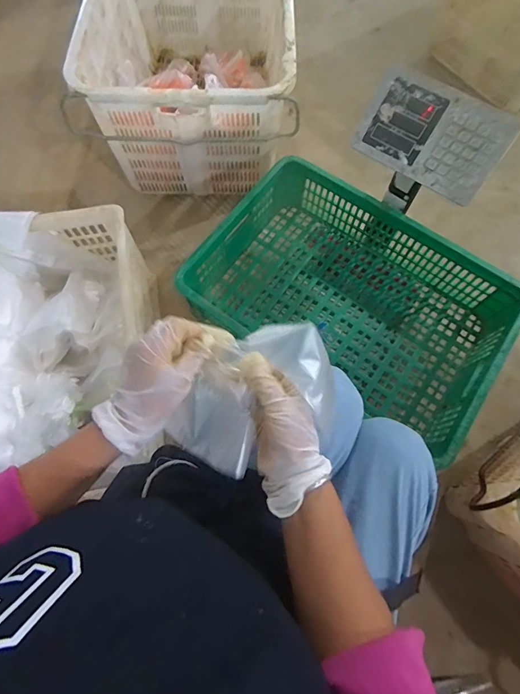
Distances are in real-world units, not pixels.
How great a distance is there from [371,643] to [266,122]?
887 millimetres

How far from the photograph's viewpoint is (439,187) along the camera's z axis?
2.188ft

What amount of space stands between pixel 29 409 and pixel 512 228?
1.255 m

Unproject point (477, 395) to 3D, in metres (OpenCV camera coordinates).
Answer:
(0.382, 0.081, 0.690)

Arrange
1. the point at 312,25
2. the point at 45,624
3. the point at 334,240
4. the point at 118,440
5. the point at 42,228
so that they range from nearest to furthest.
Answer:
1. the point at 45,624
2. the point at 118,440
3. the point at 42,228
4. the point at 334,240
5. the point at 312,25

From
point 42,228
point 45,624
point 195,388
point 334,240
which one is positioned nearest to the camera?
point 45,624

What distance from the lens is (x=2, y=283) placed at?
72.8 centimetres

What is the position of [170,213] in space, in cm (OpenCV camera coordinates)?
(-25.2, -38.0, 107.7)

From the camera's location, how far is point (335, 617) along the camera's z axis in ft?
1.031

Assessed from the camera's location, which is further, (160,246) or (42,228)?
(160,246)

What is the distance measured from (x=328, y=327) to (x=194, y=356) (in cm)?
54.8

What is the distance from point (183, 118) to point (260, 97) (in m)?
0.178

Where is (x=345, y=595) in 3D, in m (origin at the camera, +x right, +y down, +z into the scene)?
(0.066, 0.188, 0.316)

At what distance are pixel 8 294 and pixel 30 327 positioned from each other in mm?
103

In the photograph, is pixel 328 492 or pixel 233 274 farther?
pixel 233 274

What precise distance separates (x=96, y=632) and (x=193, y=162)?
0.954 metres

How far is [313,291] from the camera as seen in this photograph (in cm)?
89.3

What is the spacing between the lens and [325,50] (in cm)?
129.7

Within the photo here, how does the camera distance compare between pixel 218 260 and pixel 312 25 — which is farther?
pixel 312 25

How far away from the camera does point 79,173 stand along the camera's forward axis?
1.111 metres

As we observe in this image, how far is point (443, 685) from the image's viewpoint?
0.766 metres

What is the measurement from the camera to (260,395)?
357mm

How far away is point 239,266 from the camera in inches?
36.88
